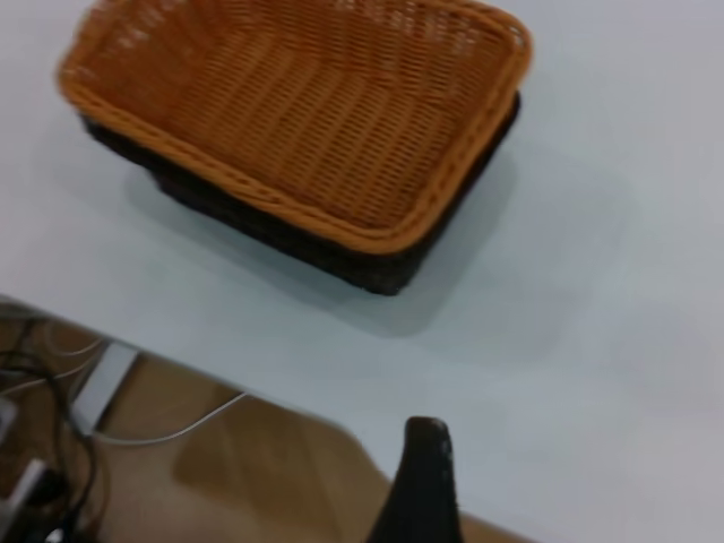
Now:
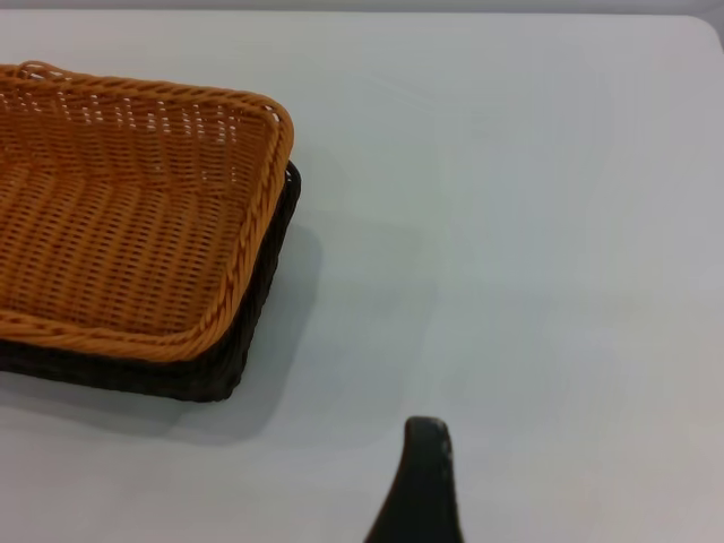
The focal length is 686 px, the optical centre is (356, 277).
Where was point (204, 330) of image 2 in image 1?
[400, 233]
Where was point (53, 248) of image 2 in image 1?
[280, 120]
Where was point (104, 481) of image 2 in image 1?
[277, 335]
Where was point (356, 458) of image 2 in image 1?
[500, 386]
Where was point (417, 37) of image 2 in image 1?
out of view
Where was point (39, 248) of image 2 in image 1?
[267, 117]
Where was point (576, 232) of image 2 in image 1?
out of view
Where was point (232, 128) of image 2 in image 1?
[470, 41]
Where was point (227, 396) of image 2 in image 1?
[394, 294]
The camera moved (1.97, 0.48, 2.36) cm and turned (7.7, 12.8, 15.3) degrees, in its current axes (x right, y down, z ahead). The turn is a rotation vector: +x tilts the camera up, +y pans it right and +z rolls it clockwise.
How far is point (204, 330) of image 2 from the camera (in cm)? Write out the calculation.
Match in image 1: (400, 233)
Lens distortion: small
Corrected for the turn = (400, 233) rotated by (-7.7, -12.8, -15.3) degrees = (246, 335)
Disparity in x = 246 - 204 = 42 px
Pixels from centre = 246 - 356 = -110 px
Depth = (focal length * move right - pixels from centre * move ahead) / disparity = (686 * 1.97 - (-110) * 2.36) / 42 = (1351.42 - (-259.6)) / 42 = 1611.02 / 42 = 38.4 cm
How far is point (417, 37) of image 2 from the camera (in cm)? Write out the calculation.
Match in image 1: out of view, so can't triangulate
Depth by eye ~ 73.4 cm
